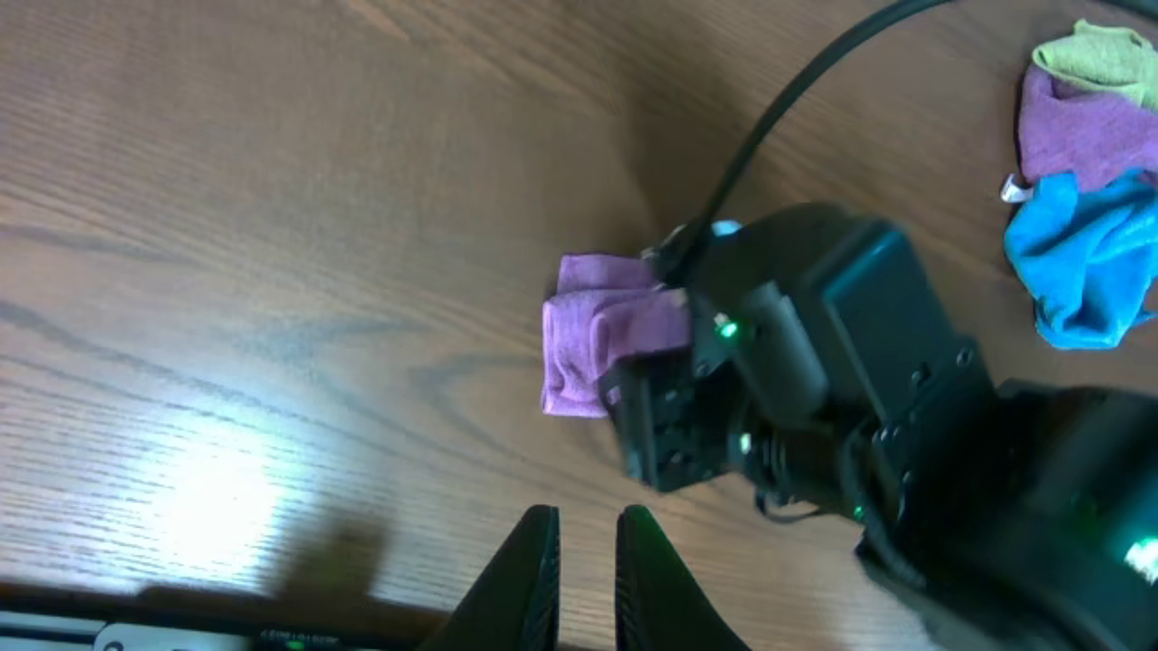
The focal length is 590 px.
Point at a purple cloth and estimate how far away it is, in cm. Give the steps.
Position in the image: (1088, 134)
Endpoints: (1080, 190), (1095, 94)
Apparent size = √((1095 - 1080)² + (190 - 94)²) = 97 px
Physical size ≈ 8.5 cm
Depth = focal length · physical size / apparent size = 590 · 8.5 / 97 = 51.7 cm
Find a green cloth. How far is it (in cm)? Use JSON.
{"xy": [1104, 60], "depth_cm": 54.9}
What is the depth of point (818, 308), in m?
0.17
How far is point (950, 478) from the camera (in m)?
0.19
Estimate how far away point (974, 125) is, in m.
0.56
